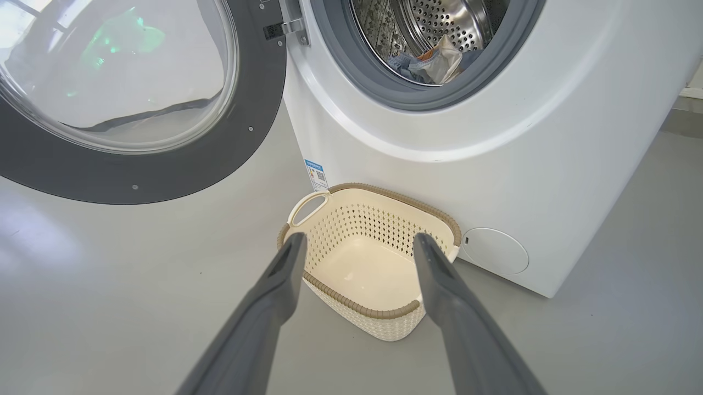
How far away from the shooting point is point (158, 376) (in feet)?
1.39

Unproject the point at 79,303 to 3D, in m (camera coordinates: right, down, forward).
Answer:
(-0.606, 0.234, 0.565)

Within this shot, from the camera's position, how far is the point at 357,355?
1.359 ft

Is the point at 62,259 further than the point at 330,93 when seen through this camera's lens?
Yes

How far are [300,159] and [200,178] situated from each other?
18.77 inches

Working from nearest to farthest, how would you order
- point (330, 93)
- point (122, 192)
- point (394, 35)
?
point (122, 192)
point (330, 93)
point (394, 35)

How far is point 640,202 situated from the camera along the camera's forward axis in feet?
1.81

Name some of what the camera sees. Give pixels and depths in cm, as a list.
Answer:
- cream basket [356, 308]: 33.4 cm
- washing machine [494, 132]: 33.5 cm

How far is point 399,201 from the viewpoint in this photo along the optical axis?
19.41 inches

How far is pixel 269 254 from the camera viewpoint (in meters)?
0.61

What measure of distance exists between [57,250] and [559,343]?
1.19 meters

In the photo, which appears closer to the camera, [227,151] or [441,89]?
[441,89]

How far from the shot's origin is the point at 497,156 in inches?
13.23

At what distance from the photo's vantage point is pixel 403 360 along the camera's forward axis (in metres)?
0.40

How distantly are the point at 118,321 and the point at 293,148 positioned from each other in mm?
663

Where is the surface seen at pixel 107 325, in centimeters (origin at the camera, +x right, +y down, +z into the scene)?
(-48.9, 25.4, 51.2)

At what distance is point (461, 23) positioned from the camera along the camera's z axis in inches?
22.32

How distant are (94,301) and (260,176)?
499 millimetres
